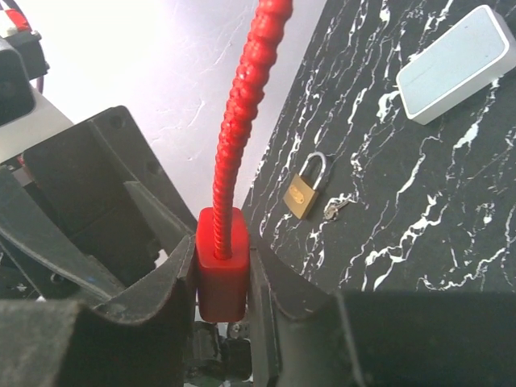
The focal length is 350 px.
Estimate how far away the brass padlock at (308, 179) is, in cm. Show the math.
Real size ≈ 10.0 cm
Endpoints: (292, 212), (322, 154)
Size in pixels = √((322 − 292)² + (212 − 154)²) = 65 px
Depth = focal length × real size / size in pixels = 350 × 10.0 / 65 = 53.8 cm
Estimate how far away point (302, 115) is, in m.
0.610
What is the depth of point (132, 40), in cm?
61.1
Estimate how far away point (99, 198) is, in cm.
19.5
